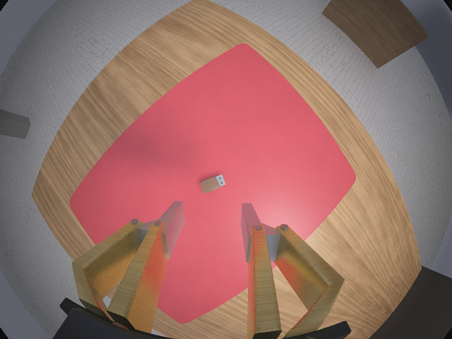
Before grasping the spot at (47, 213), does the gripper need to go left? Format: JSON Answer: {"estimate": true}
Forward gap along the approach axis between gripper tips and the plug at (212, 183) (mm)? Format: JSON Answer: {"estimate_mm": 90}
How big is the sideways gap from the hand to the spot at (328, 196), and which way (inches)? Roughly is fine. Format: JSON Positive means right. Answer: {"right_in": 7}
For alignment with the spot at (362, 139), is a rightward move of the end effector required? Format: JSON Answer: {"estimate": true}
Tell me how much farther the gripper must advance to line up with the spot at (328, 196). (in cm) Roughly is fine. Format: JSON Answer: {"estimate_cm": 10}
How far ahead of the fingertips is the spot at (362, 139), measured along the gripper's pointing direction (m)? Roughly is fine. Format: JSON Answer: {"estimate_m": 0.13}
